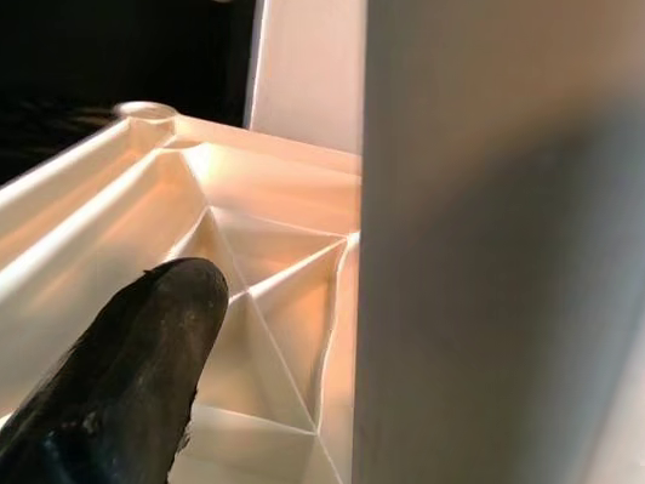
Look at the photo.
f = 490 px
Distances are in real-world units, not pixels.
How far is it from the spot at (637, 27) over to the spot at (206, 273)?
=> approximately 82 millimeters
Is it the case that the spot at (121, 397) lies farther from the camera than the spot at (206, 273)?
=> no
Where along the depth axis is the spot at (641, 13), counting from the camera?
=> approximately 68 millimeters
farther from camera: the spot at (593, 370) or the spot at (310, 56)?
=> the spot at (310, 56)
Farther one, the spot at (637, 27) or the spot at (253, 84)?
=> the spot at (253, 84)
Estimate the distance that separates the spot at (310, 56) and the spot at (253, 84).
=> approximately 78 millimeters
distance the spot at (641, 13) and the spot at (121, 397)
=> approximately 87 millimeters
